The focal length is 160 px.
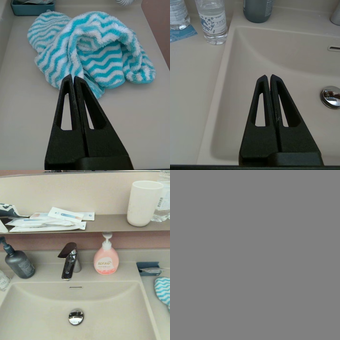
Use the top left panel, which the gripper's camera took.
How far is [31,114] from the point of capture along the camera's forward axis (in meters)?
0.280

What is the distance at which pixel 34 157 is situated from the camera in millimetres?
244

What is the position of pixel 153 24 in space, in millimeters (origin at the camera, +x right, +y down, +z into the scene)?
(205, -184, 516)

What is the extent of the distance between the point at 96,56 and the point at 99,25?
0.200 ft

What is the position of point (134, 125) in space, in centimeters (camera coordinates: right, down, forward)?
(8.4, 7.2, 29.0)

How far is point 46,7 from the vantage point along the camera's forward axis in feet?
1.262

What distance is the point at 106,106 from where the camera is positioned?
304mm

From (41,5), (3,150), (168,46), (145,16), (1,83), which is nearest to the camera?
(3,150)

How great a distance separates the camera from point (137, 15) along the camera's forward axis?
0.448 meters

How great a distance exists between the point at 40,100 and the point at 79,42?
0.421ft

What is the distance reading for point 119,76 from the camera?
0.302 metres

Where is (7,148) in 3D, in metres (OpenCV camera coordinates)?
(-0.127, 0.105, 0.246)

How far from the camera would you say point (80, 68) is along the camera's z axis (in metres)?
0.266

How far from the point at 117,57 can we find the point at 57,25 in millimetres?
140

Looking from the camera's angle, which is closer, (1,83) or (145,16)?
(1,83)

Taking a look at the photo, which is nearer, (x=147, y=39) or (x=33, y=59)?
(x=33, y=59)

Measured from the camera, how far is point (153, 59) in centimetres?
37.4

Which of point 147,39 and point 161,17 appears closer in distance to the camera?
point 147,39

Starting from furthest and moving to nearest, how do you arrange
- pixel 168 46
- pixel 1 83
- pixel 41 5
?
pixel 168 46 > pixel 41 5 > pixel 1 83

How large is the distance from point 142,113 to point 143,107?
0.012m

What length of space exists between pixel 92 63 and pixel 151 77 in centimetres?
11.6

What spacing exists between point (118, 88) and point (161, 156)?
13.5 cm

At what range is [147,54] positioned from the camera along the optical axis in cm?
38.0
